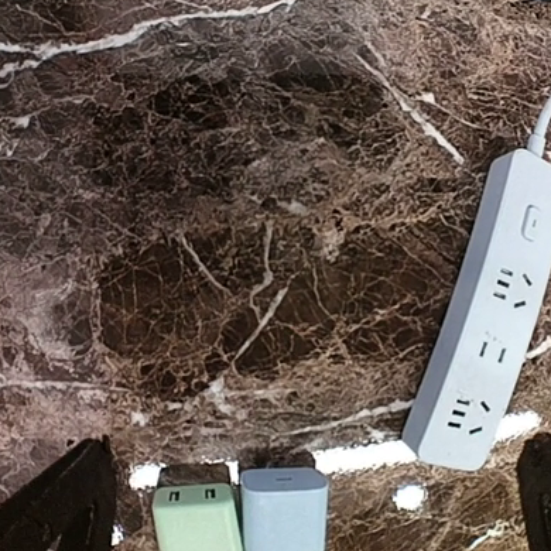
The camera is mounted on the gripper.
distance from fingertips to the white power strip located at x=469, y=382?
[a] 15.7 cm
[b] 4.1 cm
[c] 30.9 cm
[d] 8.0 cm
[a]
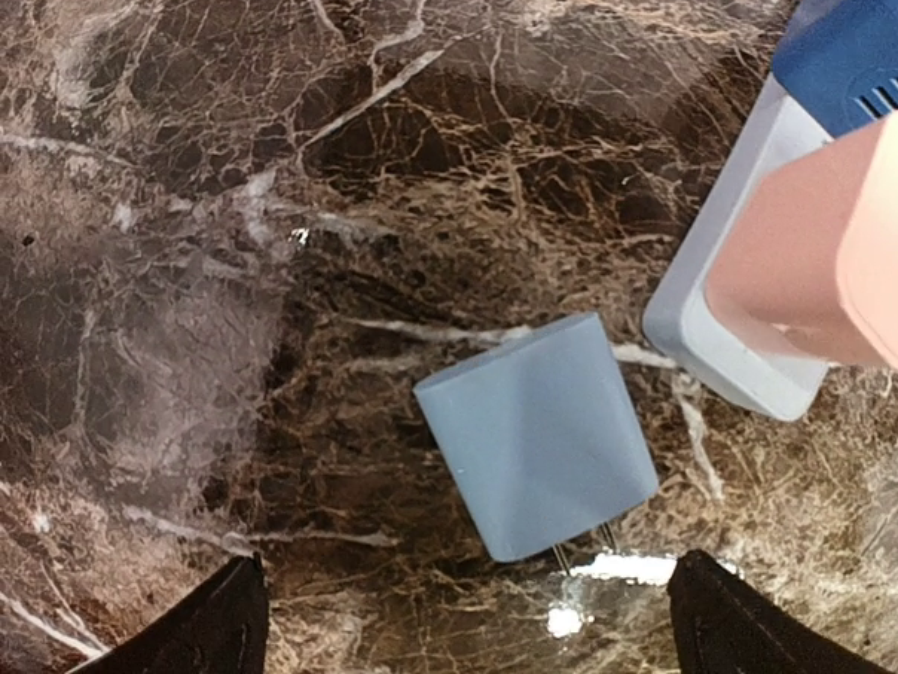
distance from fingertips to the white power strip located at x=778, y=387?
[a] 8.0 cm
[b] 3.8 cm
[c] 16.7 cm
[a]
